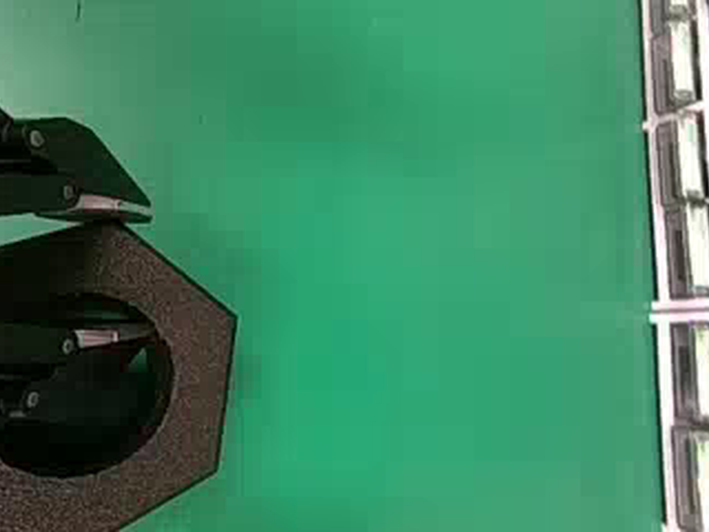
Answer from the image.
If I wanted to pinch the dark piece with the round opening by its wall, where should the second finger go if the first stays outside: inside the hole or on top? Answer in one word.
Inside
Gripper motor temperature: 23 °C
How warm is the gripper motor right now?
23 °C
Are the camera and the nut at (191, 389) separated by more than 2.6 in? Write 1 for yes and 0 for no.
1
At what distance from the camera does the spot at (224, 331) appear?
6.8 in
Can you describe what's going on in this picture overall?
A dark hexagonal piece with a round hole sits at the lower left, with black gripper fingers at the hole and just beyond its outer edge. Most of the view is a plain green surface. Along the right edge is a pale frame divided into compartments.
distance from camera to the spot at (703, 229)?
14.6 in
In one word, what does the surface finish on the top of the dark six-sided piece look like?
Speckled
